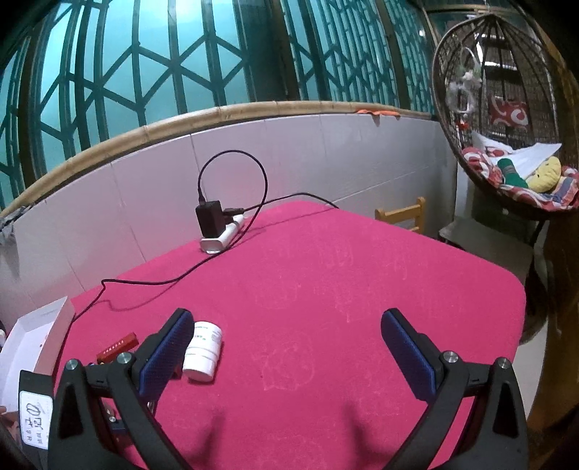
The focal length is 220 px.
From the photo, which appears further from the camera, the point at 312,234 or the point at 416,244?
the point at 312,234

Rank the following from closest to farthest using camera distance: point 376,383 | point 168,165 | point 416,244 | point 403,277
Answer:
1. point 376,383
2. point 403,277
3. point 416,244
4. point 168,165

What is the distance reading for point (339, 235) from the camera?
406mm

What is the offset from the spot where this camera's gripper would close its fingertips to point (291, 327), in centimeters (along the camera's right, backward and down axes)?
(0.4, -11.5, 5.9)

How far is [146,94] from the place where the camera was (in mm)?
481

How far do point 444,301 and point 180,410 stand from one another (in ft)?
1.047

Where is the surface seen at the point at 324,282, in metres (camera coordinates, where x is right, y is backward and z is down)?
(0.052, -0.303, 0.053)

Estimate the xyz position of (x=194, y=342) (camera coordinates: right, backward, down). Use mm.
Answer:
(-95, -197, 100)

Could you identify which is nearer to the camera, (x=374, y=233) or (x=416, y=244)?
(x=416, y=244)

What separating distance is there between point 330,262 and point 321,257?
2.3 cm

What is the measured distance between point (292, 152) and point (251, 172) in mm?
138

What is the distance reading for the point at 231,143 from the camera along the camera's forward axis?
0.489 meters

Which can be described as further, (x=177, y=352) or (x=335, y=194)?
(x=335, y=194)

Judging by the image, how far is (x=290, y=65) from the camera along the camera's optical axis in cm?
57.6

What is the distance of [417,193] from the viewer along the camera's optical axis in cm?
111.4

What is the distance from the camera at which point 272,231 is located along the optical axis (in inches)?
18.61

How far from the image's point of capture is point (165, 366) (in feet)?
0.237

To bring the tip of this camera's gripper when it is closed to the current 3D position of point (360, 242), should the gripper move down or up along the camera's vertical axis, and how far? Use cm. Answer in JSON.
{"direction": "up", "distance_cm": 4.0}

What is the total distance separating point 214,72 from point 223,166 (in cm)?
43.1

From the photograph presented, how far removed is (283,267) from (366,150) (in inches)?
25.31

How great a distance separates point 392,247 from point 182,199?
44.6 centimetres

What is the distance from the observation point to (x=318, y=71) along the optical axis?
76.7 cm

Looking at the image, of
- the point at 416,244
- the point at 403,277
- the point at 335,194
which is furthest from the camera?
the point at 335,194

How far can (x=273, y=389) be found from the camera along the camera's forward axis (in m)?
0.178

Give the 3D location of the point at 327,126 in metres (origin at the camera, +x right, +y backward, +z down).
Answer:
(0.128, -0.628, -0.374)

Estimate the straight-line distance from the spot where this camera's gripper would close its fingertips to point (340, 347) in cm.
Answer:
11.8

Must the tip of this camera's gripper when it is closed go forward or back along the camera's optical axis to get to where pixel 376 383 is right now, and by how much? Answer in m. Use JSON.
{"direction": "forward", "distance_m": 0.033}
